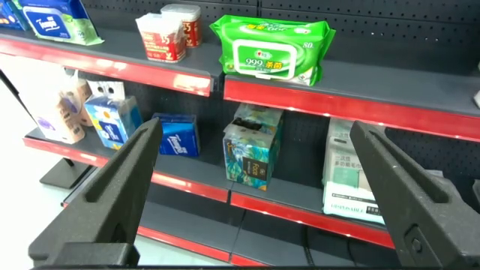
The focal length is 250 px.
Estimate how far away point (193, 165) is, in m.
0.81
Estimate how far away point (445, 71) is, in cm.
51.5
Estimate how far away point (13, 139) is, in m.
1.48
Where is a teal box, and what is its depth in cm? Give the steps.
Pixel: (114, 113)
Edges: (95, 127), (137, 107)
Size in pixels = sqrt((137 - 95)^2 + (127 - 107)^2) = 47 px
True size ≈ 14.4 cm
Depth = focal length * true size / size in pixels = 250 * 14.4 / 47 = 76.6 cm
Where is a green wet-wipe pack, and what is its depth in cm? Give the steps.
Pixel: (274, 49)
Edges: (222, 46), (324, 54)
Size in pixels = sqrt((324 - 222)^2 + (54 - 46)^2) = 102 px
True size ≈ 18.1 cm
Depth = focal length * true size / size in pixels = 250 * 18.1 / 102 = 44.4 cm
